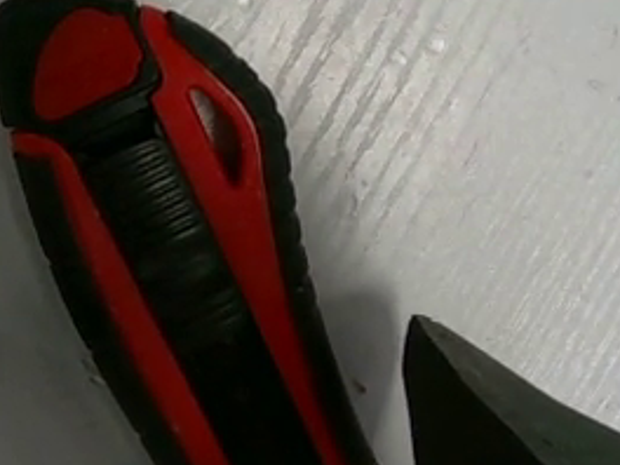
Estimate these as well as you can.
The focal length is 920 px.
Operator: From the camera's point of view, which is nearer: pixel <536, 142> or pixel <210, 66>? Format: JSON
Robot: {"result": "pixel <210, 66>"}
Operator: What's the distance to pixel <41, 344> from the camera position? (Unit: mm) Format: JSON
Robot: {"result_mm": 149}
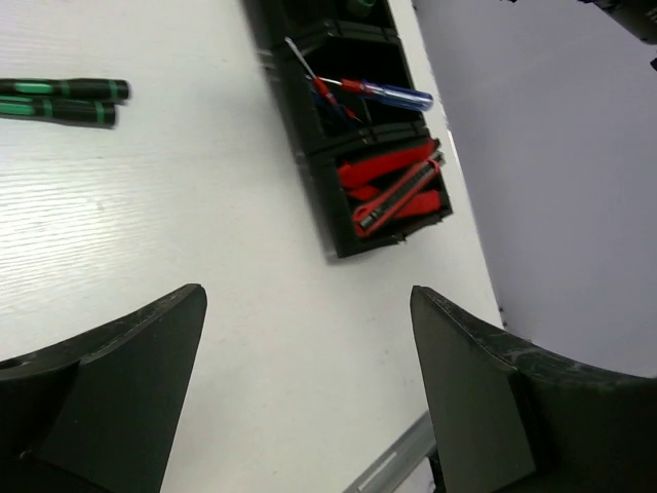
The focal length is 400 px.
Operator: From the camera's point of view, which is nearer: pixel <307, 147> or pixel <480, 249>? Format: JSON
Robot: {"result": "pixel <307, 147>"}
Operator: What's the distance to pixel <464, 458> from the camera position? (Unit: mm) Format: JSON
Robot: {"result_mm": 95}
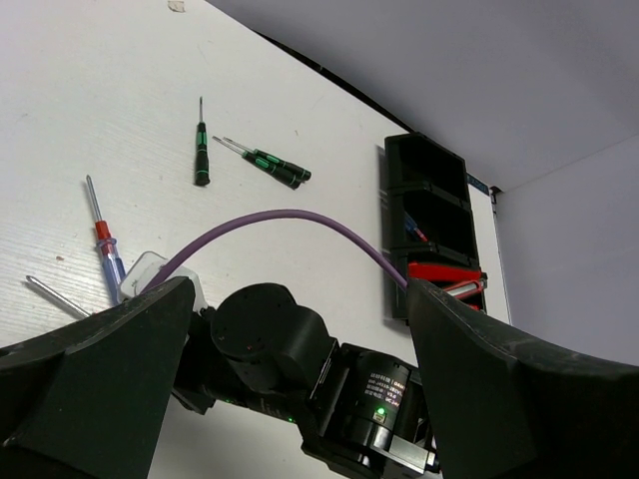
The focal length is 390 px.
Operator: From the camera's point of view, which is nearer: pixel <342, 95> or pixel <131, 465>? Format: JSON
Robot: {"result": "pixel <131, 465>"}
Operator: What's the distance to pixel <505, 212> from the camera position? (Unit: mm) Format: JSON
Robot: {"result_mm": 1040}
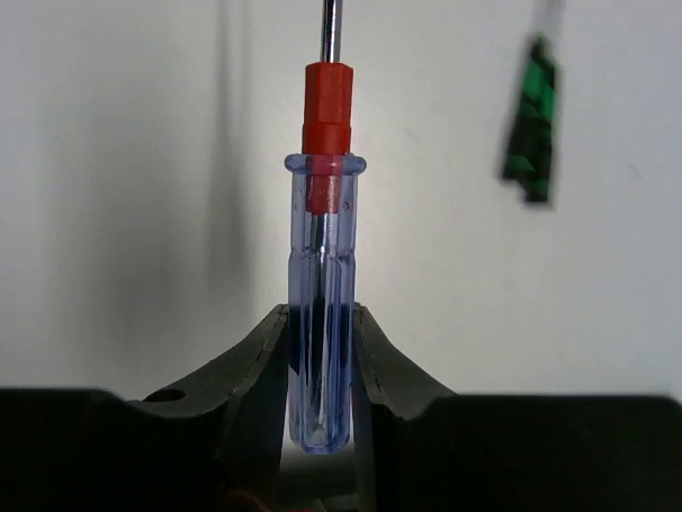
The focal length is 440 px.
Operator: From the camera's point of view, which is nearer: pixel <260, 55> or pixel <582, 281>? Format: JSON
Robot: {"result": "pixel <260, 55>"}
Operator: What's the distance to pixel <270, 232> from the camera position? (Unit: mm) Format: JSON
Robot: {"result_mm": 282}
